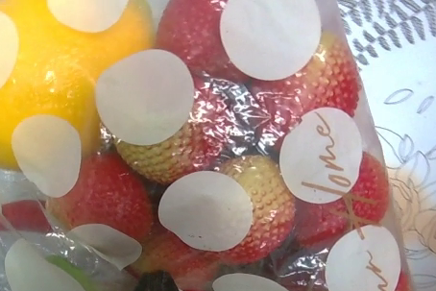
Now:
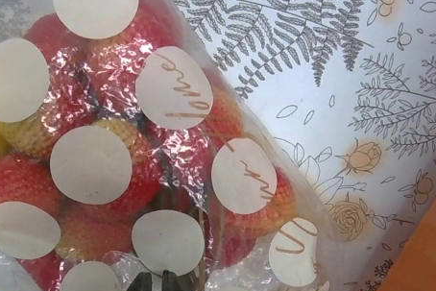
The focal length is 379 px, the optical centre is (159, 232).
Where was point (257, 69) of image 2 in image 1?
[370, 43]
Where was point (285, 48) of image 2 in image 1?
[408, 18]
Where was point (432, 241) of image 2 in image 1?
out of view
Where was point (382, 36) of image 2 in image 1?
out of view
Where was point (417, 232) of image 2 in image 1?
out of view
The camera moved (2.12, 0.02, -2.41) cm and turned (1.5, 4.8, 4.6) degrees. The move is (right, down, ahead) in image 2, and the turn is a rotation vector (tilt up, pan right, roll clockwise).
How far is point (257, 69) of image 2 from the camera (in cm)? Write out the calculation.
Match in image 1: (370, 43)
Lens distortion: small
With the camera's turn undone = (370, 43) rotated by (-1.5, -4.8, -4.6) degrees = (314, 48)
Disparity in x = 314 - 257 = 57 px
Pixels from centre = 314 - 159 = 155 px
Depth = (focal length * move right - pixels from centre * move ahead) / disparity = (379 * 2.12 - 155 * (-2.41)) / 57 = (803.48 - (-373.55)) / 57 = 1177.03 / 57 = 20.6 cm
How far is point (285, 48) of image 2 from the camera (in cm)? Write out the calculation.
Match in image 1: (408, 18)
Lens distortion: small
With the camera's turn undone = (408, 18) rotated by (-1.5, -4.8, -4.6) degrees = (346, 24)
Disparity in x = 346 - 285 = 61 px
Pixels from centre = 346 - 159 = 187 px
Depth = (focal length * move right - pixels from centre * move ahead) / disparity = (379 * 2.12 - 187 * (-2.41)) / 61 = (803.48 - (-450.67)) / 61 = 1254.15 / 61 = 20.6 cm
